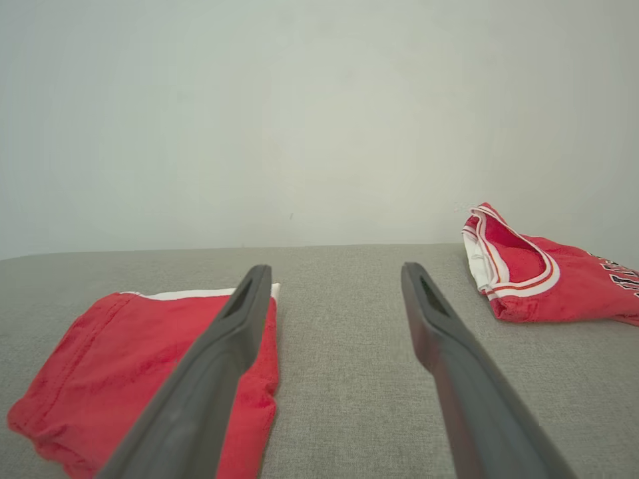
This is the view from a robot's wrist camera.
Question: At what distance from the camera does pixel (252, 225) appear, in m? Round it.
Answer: Around 0.71m.

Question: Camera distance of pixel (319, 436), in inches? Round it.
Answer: Its depth is about 9in.

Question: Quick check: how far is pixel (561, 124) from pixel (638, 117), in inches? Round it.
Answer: Close to 5in.

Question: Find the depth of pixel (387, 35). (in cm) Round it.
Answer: The camera is 54cm from pixel (387, 35).

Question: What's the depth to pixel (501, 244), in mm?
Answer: About 389mm.

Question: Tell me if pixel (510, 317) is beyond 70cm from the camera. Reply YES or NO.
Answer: NO

